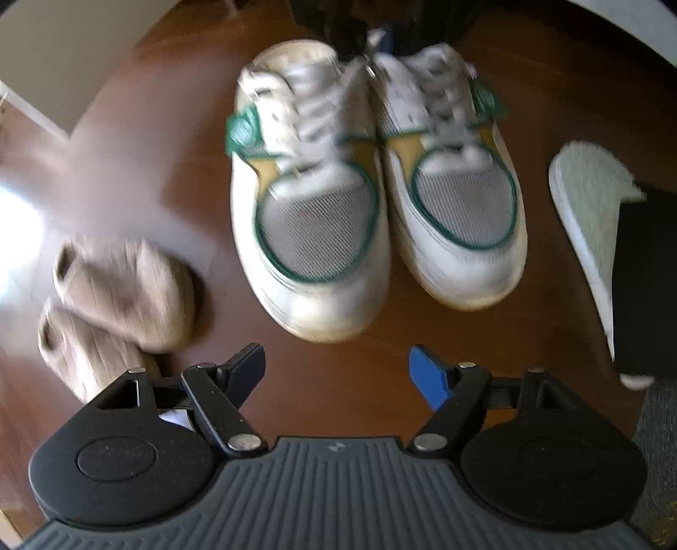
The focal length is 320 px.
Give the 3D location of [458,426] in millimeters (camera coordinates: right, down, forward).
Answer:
(29, 35, 67)

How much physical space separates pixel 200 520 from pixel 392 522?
0.03 metres

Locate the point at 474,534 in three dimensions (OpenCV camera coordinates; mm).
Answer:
(22, 41, 35)

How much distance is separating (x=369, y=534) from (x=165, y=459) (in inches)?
1.68

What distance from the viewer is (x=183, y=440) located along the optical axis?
5.8 cm

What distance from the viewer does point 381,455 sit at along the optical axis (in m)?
0.06

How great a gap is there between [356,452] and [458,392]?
0.04m

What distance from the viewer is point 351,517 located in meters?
0.04

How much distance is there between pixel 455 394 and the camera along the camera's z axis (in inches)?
3.33

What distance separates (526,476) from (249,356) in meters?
0.11

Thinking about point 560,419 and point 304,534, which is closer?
point 304,534

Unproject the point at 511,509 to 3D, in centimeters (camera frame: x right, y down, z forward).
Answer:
(2.9, 3.9, 3.8)

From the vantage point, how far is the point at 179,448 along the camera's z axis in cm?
5.5

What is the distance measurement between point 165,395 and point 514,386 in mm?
116

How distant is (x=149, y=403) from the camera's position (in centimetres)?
7.1

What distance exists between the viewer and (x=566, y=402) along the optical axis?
0.228 ft

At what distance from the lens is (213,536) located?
35mm

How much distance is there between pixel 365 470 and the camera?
0.174 ft

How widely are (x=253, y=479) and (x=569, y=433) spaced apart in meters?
0.07
